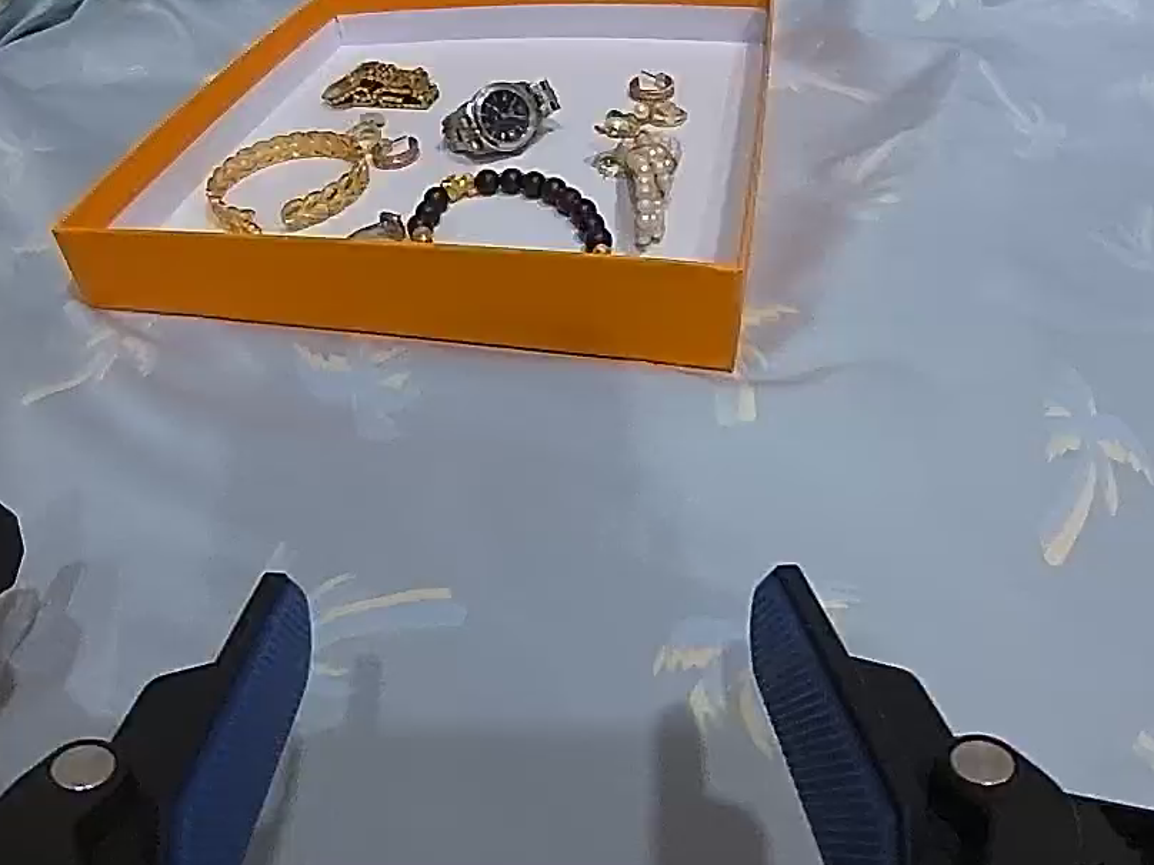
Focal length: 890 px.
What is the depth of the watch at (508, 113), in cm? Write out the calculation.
True size ≈ 4.0 cm
Edge pixels: (459, 153), (547, 83)
Size in the image = √((547 - 459)² + (153 - 83)²) = 112 px
Distance = focal length · true size / size in the image = 890 · 4.0 / 112 = 31.8 cm
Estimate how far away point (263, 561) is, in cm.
18.2
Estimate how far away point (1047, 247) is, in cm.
23.5
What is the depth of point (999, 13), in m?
0.322
